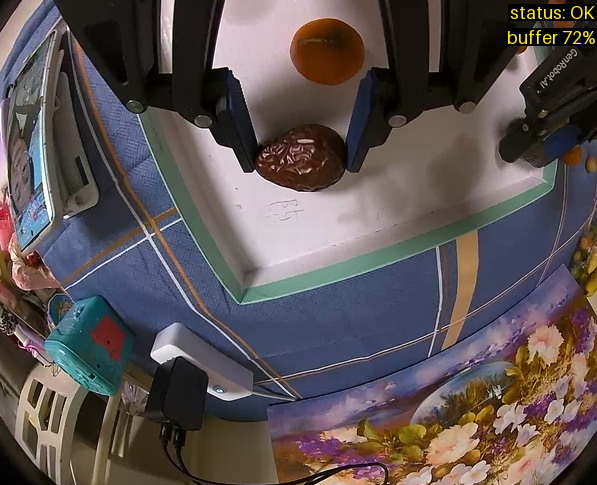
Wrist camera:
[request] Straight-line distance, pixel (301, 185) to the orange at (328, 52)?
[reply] 6.4 cm
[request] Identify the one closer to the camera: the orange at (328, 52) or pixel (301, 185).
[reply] the orange at (328, 52)
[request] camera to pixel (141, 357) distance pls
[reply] 23.5 cm
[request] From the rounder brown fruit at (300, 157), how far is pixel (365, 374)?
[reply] 28.8 cm
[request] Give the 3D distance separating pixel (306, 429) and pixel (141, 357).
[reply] 24.3 cm
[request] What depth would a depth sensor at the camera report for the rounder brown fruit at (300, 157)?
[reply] 10.2 cm
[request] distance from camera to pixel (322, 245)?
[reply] 16.2 cm
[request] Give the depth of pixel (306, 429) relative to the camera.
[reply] 26.2 cm
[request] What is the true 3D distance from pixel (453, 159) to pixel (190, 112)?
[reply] 16.2 cm
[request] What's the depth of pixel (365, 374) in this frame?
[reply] 27.3 cm
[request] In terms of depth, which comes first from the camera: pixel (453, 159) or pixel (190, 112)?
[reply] pixel (190, 112)
